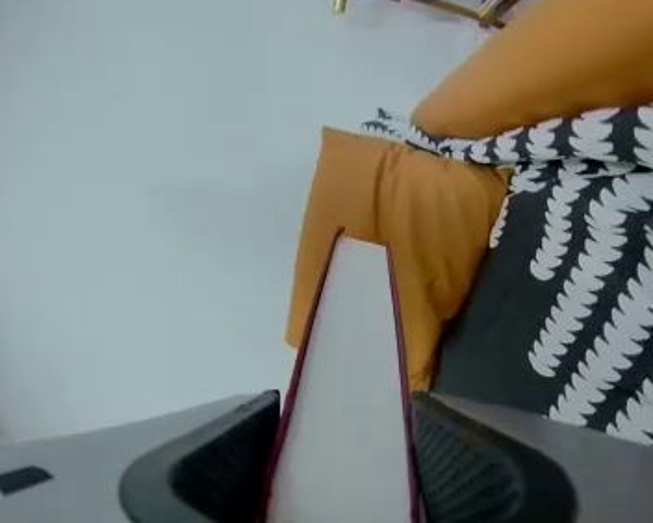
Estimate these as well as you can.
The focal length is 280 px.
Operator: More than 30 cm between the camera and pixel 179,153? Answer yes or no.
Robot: Yes
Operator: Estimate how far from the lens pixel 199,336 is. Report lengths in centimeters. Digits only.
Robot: 84.4
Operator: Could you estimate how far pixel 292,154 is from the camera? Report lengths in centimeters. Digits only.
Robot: 70.6
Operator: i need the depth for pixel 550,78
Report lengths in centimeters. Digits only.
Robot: 19.0
